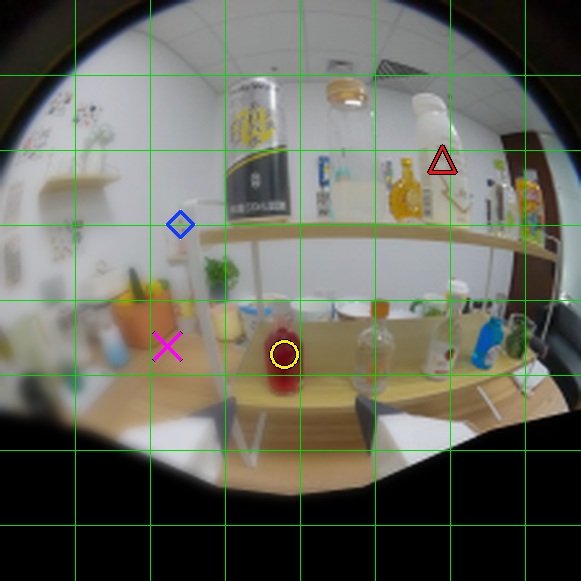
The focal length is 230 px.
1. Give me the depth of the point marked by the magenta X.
About 60.9 centimeters.
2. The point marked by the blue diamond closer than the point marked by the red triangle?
No.
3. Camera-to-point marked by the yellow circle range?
About 20.4 centimeters.
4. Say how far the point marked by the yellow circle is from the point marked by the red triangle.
About 23.3 centimeters.
